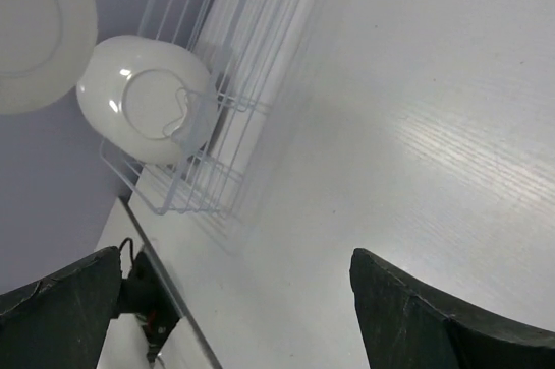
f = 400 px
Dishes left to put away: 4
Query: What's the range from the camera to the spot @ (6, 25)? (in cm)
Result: From where the picture was taken, the spot @ (6, 25) is about 37.7 centimeters away.
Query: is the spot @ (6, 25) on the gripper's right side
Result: no
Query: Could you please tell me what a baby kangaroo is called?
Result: A joey
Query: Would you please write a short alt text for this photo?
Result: White dishes and a white wire rack beside a pale, smooth surface, seen from a wrist camera.
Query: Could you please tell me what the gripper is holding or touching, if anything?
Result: The gripper doesn't appear to be holding or touching anything.
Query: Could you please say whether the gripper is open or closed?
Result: It is open.
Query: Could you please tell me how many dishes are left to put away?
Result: 4 dishes
